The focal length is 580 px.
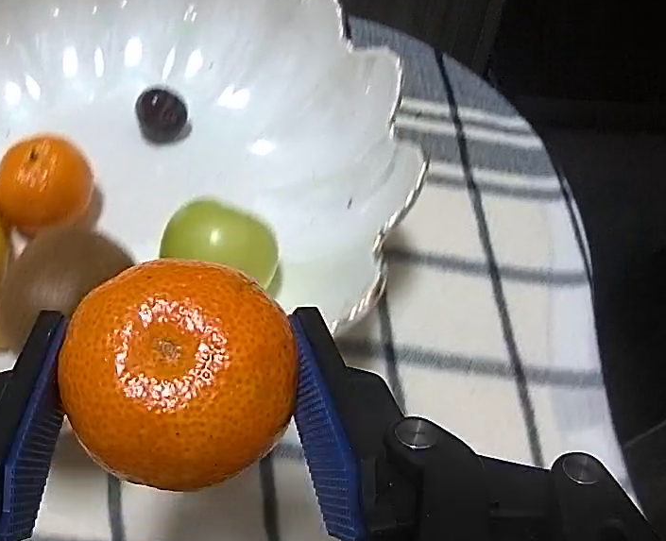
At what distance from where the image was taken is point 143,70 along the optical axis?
31.3 centimetres

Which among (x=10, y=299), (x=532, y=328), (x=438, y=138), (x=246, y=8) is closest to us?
(x=10, y=299)

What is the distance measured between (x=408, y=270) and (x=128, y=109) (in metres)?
0.179

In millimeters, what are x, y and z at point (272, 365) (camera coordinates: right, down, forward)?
(-10, 17, 100)

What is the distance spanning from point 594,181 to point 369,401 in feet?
2.433

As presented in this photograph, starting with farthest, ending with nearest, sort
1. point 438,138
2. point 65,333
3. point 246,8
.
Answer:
point 438,138, point 246,8, point 65,333

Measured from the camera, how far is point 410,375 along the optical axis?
0.850 feet

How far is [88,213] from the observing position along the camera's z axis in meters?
0.267

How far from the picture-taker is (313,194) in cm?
28.1

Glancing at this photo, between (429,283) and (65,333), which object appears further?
(429,283)

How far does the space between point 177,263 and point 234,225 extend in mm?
117

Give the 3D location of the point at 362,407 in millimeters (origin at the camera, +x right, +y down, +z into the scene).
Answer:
(5, 21, 89)

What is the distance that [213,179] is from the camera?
0.291 metres

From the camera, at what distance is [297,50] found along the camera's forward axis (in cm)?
29.5

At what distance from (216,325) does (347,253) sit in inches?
5.70

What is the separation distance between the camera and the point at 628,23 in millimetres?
515

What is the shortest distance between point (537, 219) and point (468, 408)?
4.69 inches

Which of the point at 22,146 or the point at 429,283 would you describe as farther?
the point at 429,283

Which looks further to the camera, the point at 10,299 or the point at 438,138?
the point at 438,138

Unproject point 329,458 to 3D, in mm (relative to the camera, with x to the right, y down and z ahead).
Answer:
(1, 28, 85)

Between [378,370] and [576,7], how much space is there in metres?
0.558

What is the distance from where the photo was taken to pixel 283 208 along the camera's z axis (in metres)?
0.284

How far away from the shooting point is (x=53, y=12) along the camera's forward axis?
290 millimetres
